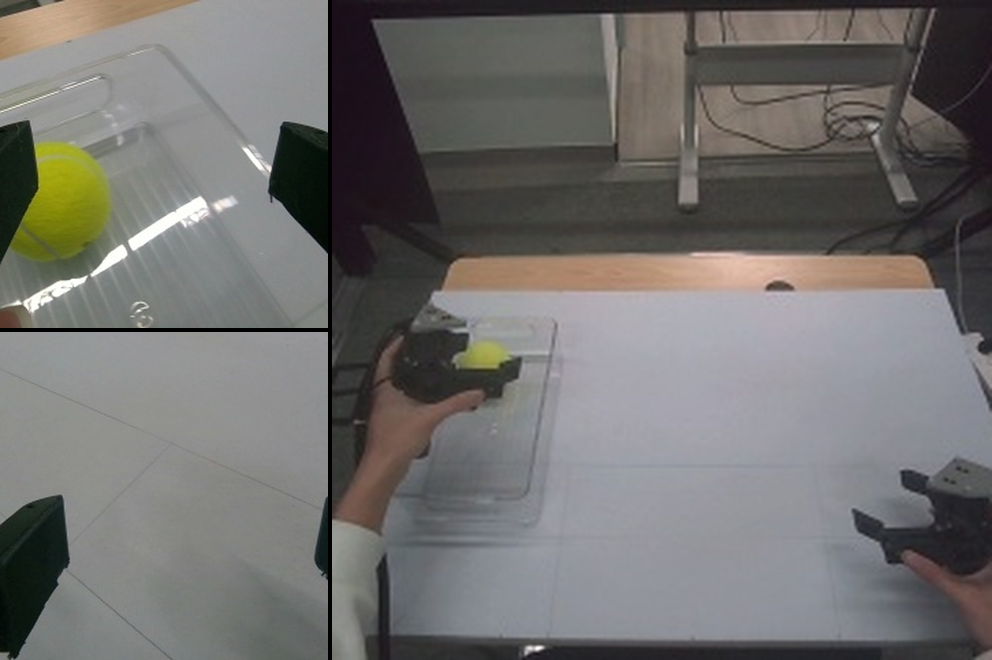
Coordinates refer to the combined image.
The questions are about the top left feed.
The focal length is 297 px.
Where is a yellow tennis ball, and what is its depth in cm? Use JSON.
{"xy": [69, 198], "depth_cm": 15.2}
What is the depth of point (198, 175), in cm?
22.2
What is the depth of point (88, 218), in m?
0.158
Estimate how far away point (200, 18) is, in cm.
32.4
